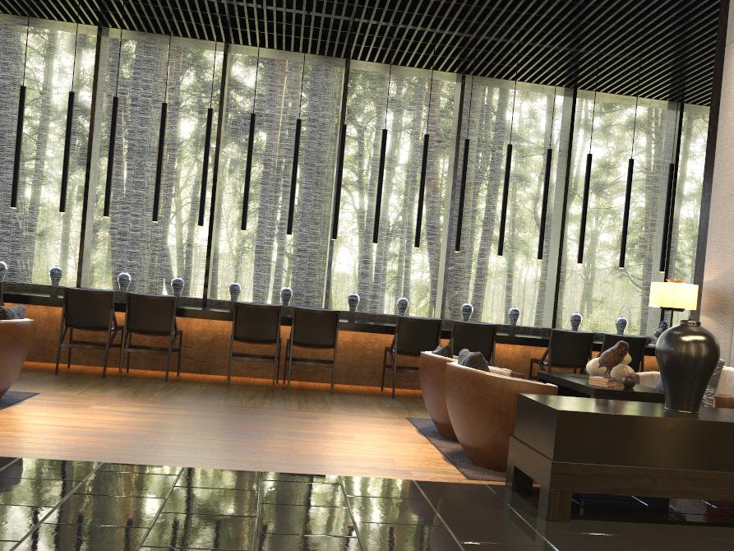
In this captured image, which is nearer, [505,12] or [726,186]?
[726,186]

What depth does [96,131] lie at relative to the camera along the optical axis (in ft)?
29.3

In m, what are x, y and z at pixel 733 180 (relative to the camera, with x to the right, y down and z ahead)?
(3.00, -0.77, 5.97)

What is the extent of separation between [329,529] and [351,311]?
20.9 ft

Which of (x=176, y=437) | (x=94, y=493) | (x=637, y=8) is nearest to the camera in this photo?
(x=94, y=493)

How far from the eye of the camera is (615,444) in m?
3.37

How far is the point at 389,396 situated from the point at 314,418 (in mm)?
1783

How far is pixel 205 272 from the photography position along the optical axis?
8.99m

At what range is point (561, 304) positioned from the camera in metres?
9.59

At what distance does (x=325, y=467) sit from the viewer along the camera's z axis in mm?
4013

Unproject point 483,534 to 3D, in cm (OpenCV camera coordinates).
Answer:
(49, 109, 301)

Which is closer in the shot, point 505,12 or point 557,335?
point 557,335

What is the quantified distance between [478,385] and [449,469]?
526 millimetres

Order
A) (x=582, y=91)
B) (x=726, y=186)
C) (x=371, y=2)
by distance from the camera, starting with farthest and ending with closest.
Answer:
(x=582, y=91)
(x=371, y=2)
(x=726, y=186)

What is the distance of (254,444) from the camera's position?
446 centimetres

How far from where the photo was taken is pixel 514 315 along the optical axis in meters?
9.55

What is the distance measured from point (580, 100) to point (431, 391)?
19.5 feet

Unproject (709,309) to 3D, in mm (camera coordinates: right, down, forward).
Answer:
(2887, 289, 6095)

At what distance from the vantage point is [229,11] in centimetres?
823

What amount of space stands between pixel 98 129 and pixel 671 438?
7.83 meters

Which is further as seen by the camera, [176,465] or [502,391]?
[502,391]

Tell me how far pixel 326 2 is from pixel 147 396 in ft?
15.6

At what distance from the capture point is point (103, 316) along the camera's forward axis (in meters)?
6.97
